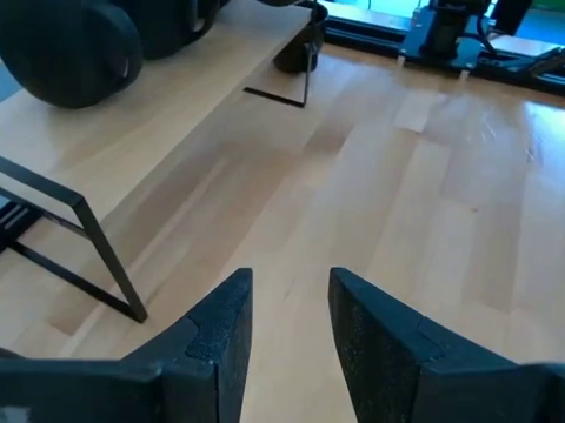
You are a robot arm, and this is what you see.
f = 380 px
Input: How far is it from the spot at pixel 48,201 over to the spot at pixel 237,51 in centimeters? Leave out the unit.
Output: 26.2
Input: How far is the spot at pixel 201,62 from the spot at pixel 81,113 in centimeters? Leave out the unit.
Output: 13.6
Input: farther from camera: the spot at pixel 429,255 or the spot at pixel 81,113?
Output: spot at pixel 429,255
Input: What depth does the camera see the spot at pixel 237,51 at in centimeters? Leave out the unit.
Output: 41.9
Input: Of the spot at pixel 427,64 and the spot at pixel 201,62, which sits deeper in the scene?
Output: spot at pixel 427,64
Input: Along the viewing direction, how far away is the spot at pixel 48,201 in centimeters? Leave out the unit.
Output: 25.7
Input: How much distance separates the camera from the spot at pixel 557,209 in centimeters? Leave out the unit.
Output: 48.6
